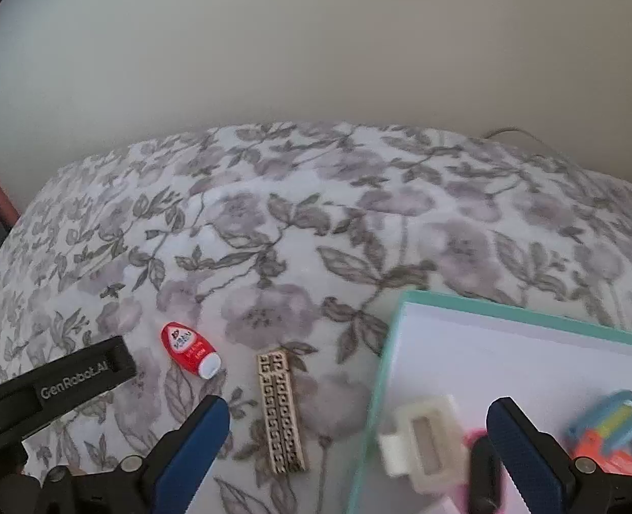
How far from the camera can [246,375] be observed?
0.678ft

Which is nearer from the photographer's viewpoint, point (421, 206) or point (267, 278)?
point (267, 278)

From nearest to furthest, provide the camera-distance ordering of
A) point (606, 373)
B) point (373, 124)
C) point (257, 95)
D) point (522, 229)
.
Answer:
point (606, 373) < point (522, 229) < point (373, 124) < point (257, 95)

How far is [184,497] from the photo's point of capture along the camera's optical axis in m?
0.063

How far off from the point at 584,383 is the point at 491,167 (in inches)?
9.86

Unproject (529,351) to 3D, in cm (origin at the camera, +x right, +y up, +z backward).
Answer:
(15.1, -6.3, -17.7)

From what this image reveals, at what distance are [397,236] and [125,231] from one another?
322 millimetres

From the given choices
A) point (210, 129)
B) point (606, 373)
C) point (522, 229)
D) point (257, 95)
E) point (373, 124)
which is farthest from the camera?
point (210, 129)

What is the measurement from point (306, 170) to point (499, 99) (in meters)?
0.275

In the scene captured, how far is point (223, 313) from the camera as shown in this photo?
0.793 ft

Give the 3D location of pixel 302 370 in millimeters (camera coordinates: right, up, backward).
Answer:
(-10, -76, -203)

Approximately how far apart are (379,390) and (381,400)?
13 millimetres

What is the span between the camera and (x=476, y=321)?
192mm

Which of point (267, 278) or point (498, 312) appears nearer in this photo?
point (498, 312)

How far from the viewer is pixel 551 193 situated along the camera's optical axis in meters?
0.276

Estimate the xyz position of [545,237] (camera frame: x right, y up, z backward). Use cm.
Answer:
(21.4, 2.7, -23.9)

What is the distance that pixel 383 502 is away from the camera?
138 mm

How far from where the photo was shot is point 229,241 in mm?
288

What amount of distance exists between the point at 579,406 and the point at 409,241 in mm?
192

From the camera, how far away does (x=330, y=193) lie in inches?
12.08

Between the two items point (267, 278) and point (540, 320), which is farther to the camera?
point (267, 278)

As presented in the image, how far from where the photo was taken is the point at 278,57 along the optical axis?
37.8cm

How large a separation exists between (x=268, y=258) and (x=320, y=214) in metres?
0.063
